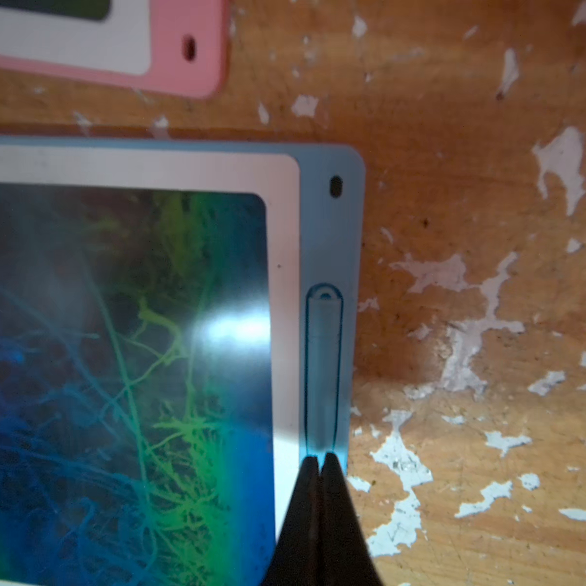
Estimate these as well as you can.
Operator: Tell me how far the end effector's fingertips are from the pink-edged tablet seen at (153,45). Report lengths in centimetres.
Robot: around 11 cm
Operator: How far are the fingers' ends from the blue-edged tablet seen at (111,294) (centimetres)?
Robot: around 8 cm
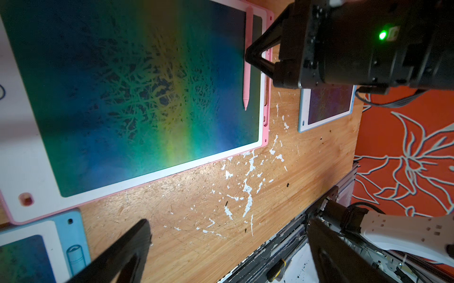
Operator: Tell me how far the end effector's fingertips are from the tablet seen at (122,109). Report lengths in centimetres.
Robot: around 13 cm
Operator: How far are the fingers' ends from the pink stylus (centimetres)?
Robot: around 23 cm
